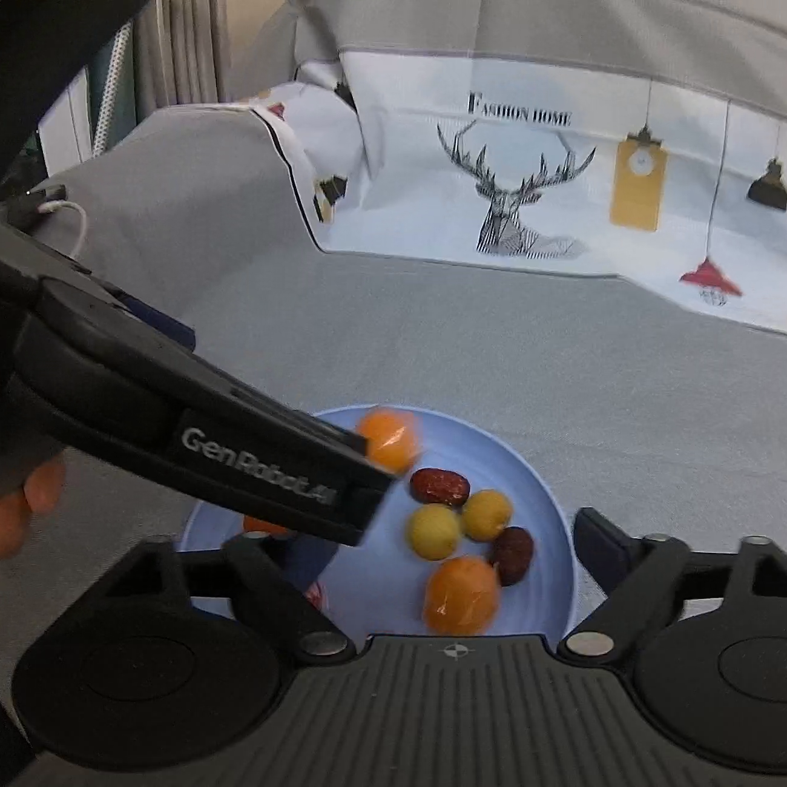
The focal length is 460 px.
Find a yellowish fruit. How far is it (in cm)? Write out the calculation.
Position in the image: (487, 512)
Opposite edges: (468, 535), (502, 493)
Size in the image = sqrt((502 - 468)**2 + (535 - 493)**2) = 54 px
True size ~ 2.8 cm
Distance = focal length * true size / size in the image = 460 * 2.8 / 54 = 23.9 cm
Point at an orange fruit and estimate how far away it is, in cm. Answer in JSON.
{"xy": [463, 586], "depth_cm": 18.7}
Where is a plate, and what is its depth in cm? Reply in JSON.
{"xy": [372, 583], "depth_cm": 21.1}
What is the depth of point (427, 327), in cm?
37.2
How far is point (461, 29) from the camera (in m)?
0.417
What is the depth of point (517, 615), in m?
0.196
